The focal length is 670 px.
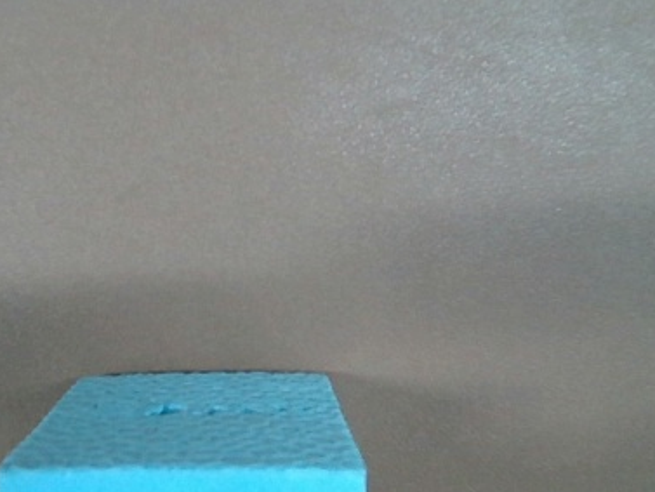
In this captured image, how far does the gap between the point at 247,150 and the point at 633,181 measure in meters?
0.09

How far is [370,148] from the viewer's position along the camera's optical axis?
0.16m

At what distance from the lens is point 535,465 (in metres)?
0.17

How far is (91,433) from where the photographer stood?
0.11 metres

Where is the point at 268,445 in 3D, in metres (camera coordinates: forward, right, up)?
(0.111, -0.010, -0.034)

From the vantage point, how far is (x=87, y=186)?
0.15m

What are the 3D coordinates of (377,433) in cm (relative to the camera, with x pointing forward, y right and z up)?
(16.7, 1.2, -4.7)

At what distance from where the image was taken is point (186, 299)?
6.27 inches

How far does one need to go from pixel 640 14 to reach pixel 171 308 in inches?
5.18

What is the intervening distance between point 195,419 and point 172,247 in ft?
0.16

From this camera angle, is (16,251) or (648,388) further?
(648,388)

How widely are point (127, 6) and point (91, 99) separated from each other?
0.02 meters

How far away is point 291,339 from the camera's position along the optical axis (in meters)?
0.16

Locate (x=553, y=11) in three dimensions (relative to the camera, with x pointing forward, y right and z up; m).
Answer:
(0.168, 0.053, 0.055)

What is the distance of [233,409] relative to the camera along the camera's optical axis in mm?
131

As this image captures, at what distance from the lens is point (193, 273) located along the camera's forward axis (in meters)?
0.16

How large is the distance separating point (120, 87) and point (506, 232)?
0.323 feet

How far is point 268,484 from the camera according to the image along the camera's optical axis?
101 millimetres

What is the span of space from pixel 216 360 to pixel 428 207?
6.3cm
